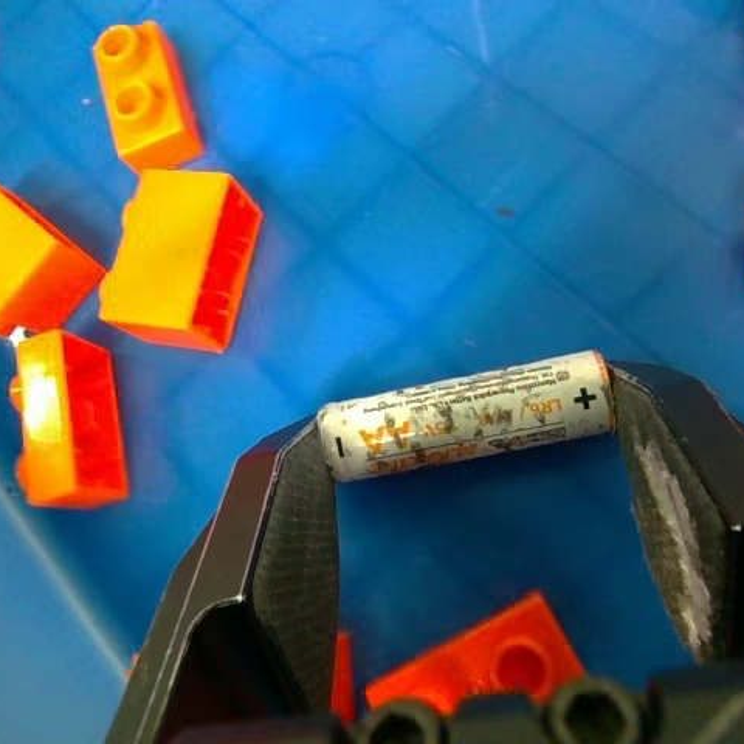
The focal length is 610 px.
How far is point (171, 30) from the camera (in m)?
0.157
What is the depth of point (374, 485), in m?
0.113
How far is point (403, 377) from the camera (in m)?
0.120
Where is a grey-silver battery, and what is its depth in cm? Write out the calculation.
Position in the image: (462, 416)
Endpoints: (458, 378), (474, 458)
Span in pixels = √((474 - 458)² + (458 - 378)²) = 82 px
True span ≈ 1.4 cm
Depth = focal length × true span / span in pixels = 610 × 1.4 / 82 = 10.4 cm
